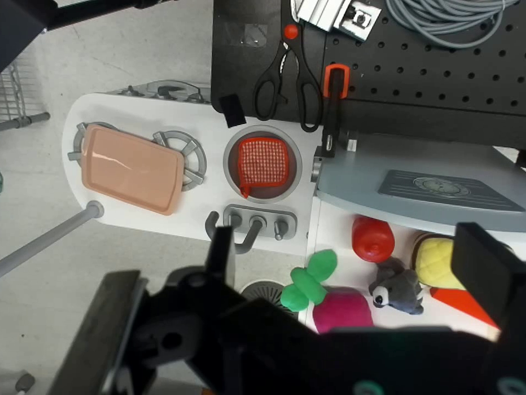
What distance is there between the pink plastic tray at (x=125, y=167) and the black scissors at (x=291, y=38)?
I'd say 52.7cm.
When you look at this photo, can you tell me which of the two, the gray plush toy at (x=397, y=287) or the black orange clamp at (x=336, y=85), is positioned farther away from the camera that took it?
The black orange clamp is the farther one.
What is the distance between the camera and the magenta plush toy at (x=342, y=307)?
It's 41.2cm away.
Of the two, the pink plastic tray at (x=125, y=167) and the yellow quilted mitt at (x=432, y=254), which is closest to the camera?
Going with the yellow quilted mitt.
